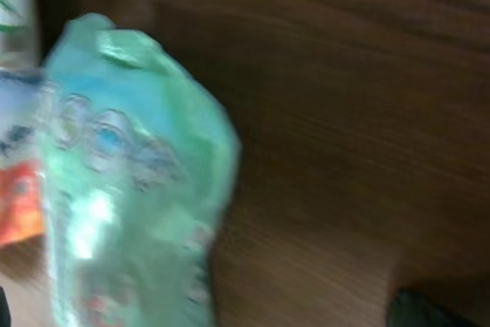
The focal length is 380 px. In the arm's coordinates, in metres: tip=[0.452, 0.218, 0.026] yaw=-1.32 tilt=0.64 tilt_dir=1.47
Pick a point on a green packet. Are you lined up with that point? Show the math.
Green packet: at (140, 145)
Going straight down, the gripper lands at: (254, 258)
Offset right in the image: about -0.007 m
Offset up in the image: about 0.042 m
Image right, in the arm's axes = (cos(yaw), sin(yaw)) = (cos(-1.32), sin(-1.32)) = (0.248, -0.969)
Image up, in the arm's axes = (-sin(yaw), cos(yaw)) = (0.969, 0.248)
Move = offset right * image right + offset up * image up = -0.007 * (0.248, -0.969) + 0.042 * (0.969, 0.248) = (0.039, 0.017) m
Target = tip + move = (0.452, 0.218) + (0.039, 0.017) = (0.491, 0.235) m
Distance to move = sqrt(0.039^2 + 0.017^2) = 0.043 m
Lined up (within 0.02 m)? 0.043 >= 0.02, so no
